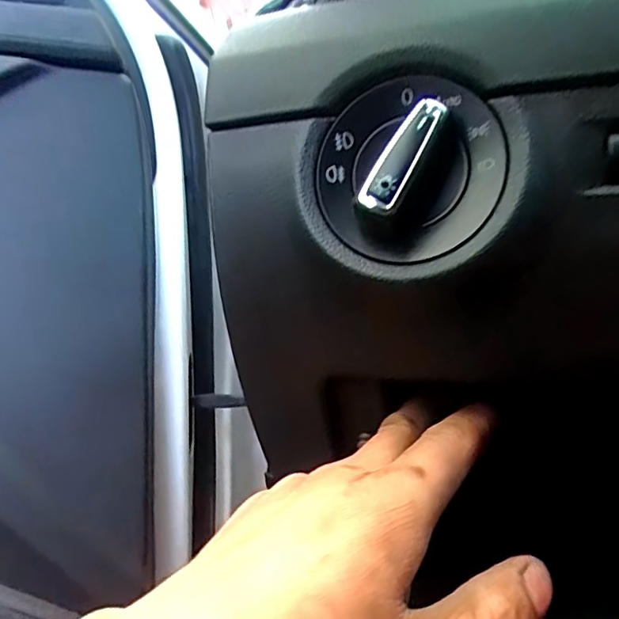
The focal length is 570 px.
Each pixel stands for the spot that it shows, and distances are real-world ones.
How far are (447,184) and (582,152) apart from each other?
4.0cm

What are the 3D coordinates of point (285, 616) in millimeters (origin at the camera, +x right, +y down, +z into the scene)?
(-6, 76, 141)

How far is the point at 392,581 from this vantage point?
0.148 m

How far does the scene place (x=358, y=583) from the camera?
145mm

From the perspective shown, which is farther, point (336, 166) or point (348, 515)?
point (336, 166)

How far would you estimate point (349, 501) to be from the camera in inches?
6.50

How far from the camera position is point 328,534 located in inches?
6.14

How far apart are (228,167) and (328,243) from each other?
0.166 ft

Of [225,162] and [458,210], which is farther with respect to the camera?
[225,162]

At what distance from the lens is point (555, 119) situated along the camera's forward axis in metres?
0.169

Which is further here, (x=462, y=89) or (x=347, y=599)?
(x=462, y=89)

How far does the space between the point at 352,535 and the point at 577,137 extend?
0.431 ft

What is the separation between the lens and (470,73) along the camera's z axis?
0.568 feet

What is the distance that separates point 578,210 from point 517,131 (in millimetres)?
30

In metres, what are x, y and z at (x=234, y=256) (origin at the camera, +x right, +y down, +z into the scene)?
(-0.030, -0.021, 0.230)

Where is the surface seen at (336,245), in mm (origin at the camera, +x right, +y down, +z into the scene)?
(9, -21, 188)

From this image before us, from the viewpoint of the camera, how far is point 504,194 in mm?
173

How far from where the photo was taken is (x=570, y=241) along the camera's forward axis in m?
0.171

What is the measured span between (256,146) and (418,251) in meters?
0.068

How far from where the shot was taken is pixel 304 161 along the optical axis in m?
0.190

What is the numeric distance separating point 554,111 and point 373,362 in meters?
0.100

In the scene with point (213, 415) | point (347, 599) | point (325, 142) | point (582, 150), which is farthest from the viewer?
point (213, 415)

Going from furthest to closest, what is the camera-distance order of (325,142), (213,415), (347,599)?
(213,415) → (325,142) → (347,599)
